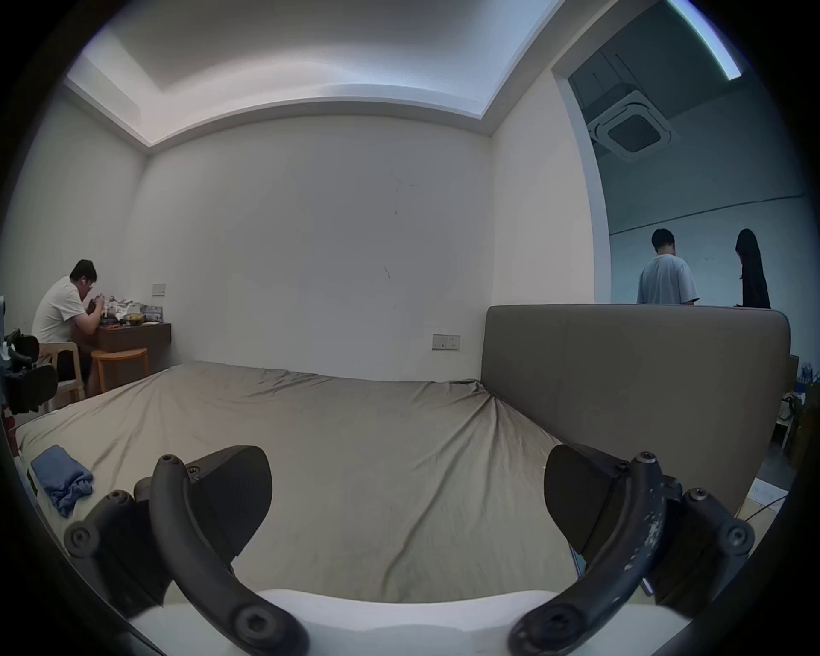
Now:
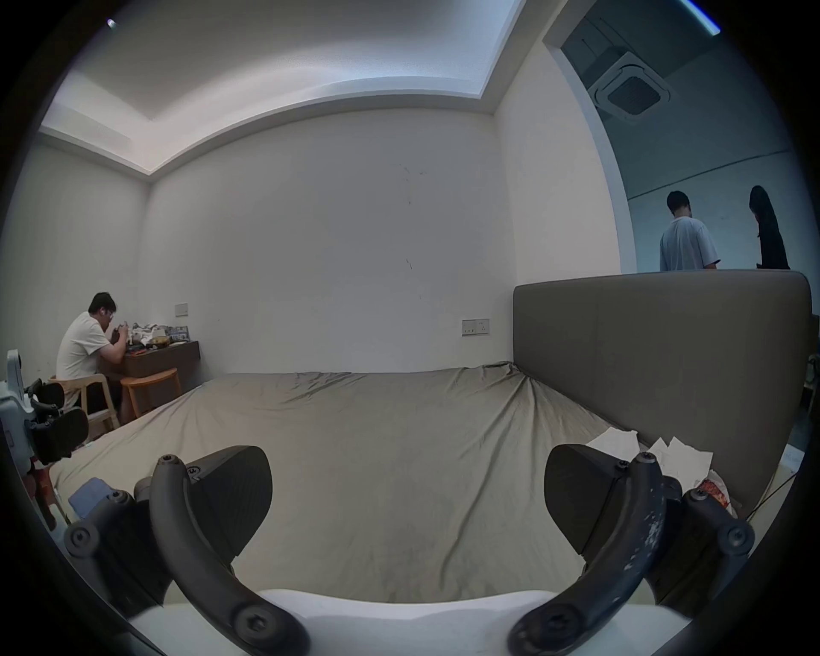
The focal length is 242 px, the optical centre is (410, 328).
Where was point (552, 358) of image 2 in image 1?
[518, 379]
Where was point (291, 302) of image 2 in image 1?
[267, 297]
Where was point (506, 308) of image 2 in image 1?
[478, 327]
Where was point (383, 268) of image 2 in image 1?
[362, 274]
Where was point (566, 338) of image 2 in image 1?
[534, 362]
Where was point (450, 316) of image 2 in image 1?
[422, 329]
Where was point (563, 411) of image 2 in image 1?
[524, 433]
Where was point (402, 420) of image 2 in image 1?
[362, 427]
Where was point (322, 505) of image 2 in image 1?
[273, 501]
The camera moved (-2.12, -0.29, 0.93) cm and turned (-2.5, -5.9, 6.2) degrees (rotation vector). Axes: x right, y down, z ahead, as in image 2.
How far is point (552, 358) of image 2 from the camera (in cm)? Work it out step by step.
In image 1: (518, 379)
Lens distortion: too large to triangulate
Depth ≈ 99.5 cm
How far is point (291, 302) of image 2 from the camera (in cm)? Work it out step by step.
In image 1: (267, 297)
Lens distortion: too large to triangulate
Depth ≈ 138.8 cm
